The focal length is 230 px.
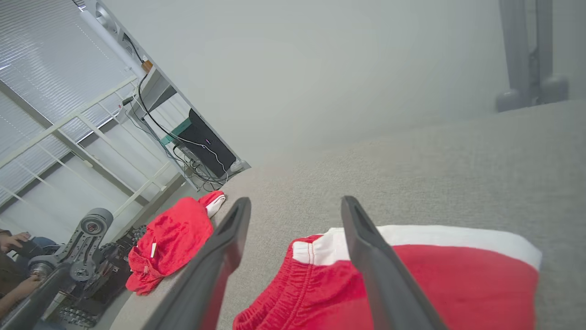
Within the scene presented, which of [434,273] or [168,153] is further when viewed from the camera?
[168,153]

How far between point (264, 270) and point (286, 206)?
0.328 feet

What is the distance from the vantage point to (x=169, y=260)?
39.3 cm

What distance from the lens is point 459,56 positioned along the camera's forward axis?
43.1 cm

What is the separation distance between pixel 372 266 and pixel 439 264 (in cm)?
7.7

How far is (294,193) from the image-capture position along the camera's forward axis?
0.35m

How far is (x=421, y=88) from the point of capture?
19.85 inches

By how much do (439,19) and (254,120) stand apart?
1.993 ft

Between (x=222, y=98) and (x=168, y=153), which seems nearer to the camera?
(x=222, y=98)

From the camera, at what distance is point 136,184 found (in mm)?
2244

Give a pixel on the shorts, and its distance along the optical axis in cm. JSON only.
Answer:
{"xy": [457, 280], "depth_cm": 11.3}

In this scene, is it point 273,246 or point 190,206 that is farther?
point 190,206

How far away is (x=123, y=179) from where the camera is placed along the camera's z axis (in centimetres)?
217.1

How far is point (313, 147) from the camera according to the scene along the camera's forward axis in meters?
0.80

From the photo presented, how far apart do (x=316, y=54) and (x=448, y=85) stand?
0.31m

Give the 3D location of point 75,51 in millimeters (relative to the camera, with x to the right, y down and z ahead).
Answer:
(-1855, -1110, 1836)

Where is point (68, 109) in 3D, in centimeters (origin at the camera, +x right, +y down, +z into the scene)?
(-190.7, -60.9, 184.3)

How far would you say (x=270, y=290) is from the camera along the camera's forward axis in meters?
0.17
